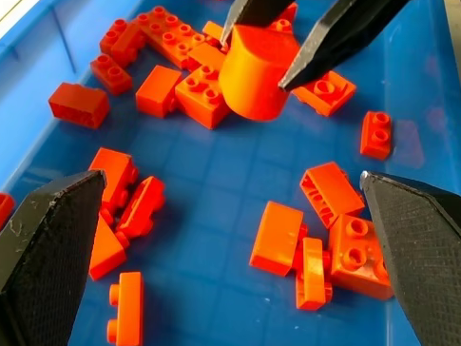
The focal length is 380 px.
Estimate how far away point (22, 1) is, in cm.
30.3
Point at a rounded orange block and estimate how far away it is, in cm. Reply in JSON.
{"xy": [260, 55], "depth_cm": 16.8}
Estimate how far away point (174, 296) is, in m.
0.17
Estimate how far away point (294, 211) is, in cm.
18.6
